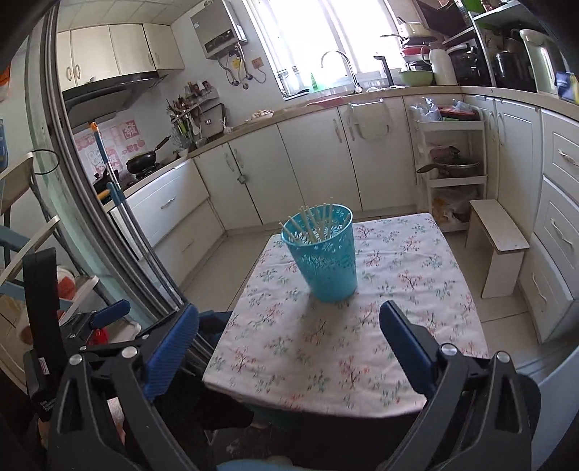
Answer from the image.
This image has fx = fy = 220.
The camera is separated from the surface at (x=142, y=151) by 1.56 m.
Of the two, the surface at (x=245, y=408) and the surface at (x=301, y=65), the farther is the surface at (x=301, y=65).
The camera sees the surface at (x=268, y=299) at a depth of 0.49 m.
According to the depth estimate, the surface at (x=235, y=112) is 1.64 m from the camera.
